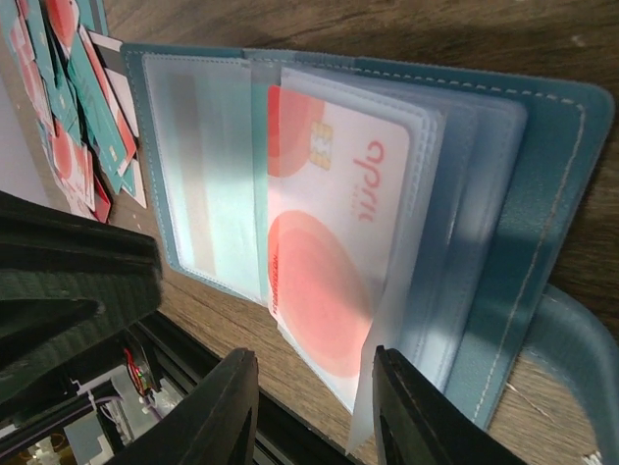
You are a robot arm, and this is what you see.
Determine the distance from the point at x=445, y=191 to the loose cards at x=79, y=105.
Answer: Around 311 millimeters, point to point.
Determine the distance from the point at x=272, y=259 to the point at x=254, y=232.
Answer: Around 16 millimeters, point to point.
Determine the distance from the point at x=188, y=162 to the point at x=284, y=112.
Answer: Around 63 millimeters, point to point.
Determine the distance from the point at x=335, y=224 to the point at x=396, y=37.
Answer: Around 48 millimeters, point to point.
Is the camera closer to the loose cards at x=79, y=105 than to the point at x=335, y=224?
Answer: no
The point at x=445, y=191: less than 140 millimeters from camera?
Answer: yes
